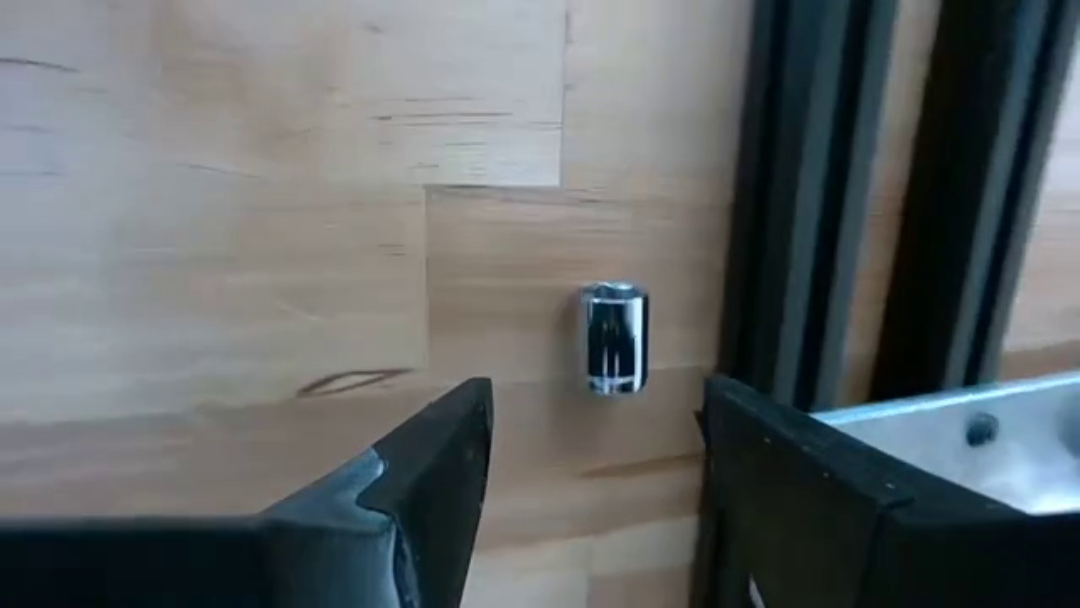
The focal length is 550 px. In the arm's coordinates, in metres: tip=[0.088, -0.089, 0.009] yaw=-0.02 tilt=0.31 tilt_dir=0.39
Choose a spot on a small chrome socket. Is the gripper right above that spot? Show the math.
Small chrome socket: pixel (615, 338)
Spot straight below the gripper: (571, 367)
Error right in the picture: about 0.008 m
Error up in the picture: about 0.008 m
Picture right, in the arm's axes = (cos(yaw), sin(yaw)) = (cos(-0.02), sin(-0.02)) = (1.000, -0.020)
Picture up, in the arm's axes = (-sin(yaw), cos(yaw)) = (0.020, 1.000)
Move = error right * picture right + error up * picture up = 0.008 * (1.000, -0.020) + 0.008 * (0.020, 1.000) = (0.008, 0.008) m
Goal = tip + move = (0.088, -0.089) + (0.008, 0.008) = (0.096, -0.081) m
Length of the move = sqrt(0.008^2 + 0.008^2) = 0.011 m
Lined up (within 0.02 m)? 0.011 < 0.02, so yes
